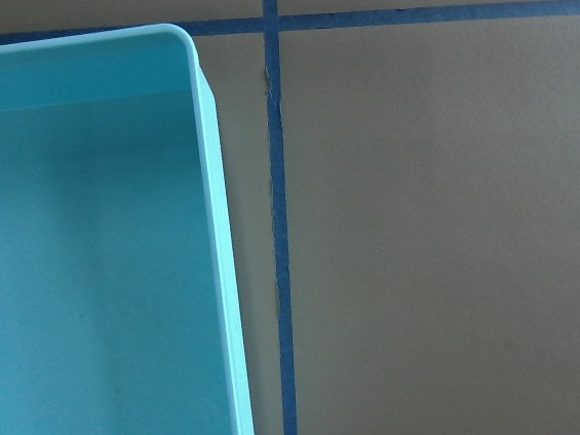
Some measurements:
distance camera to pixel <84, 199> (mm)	338
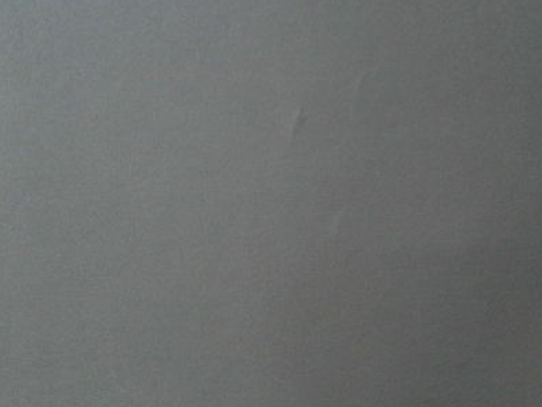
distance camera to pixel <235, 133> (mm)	186
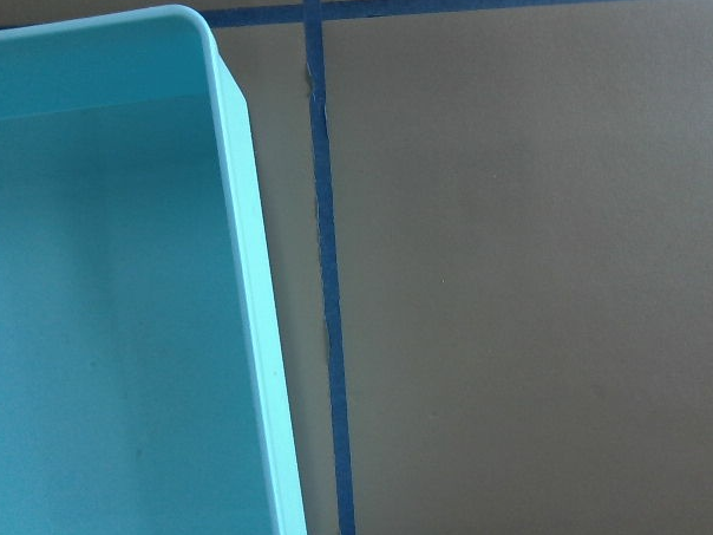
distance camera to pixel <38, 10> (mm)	317
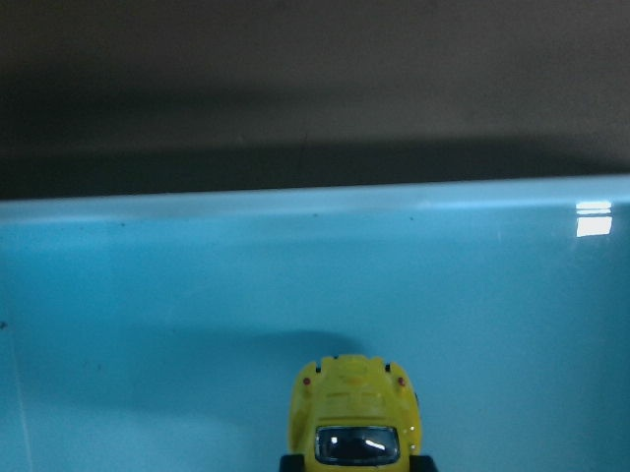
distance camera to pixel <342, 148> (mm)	176
